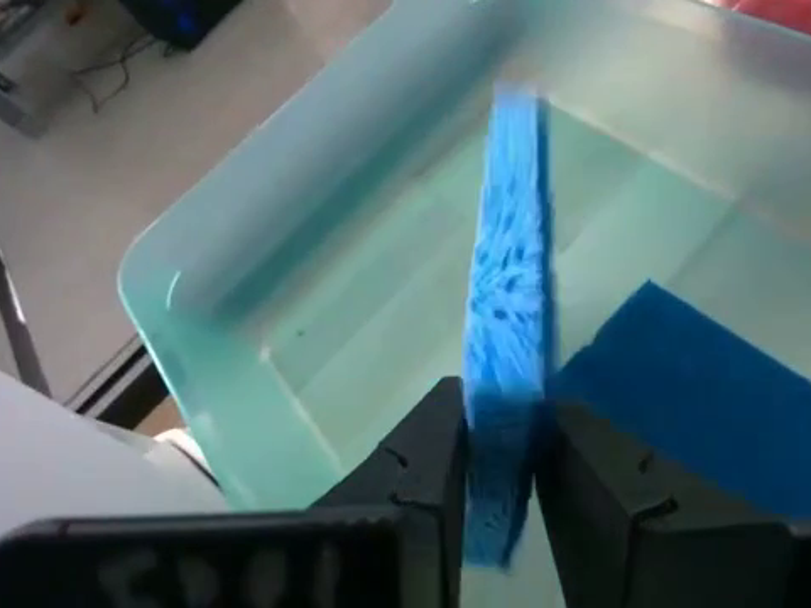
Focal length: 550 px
The arm's lateral step to align the jaws with the darker blue sponge at column 752, row 443 is 0.072 m right.
For the fingertips to be even with the darker blue sponge at column 752, row 443, the arm must advance 0.032 m.
